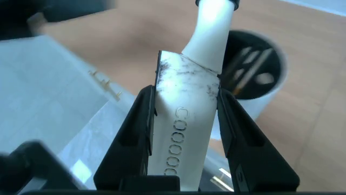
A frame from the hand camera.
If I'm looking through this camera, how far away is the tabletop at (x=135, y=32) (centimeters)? 64.7
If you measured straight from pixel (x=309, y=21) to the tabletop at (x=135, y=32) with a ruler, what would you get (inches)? 22.6
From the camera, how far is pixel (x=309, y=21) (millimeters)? 543
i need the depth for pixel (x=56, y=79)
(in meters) 0.973
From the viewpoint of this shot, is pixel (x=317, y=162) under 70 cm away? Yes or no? Yes.
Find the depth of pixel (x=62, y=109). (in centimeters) 111.2
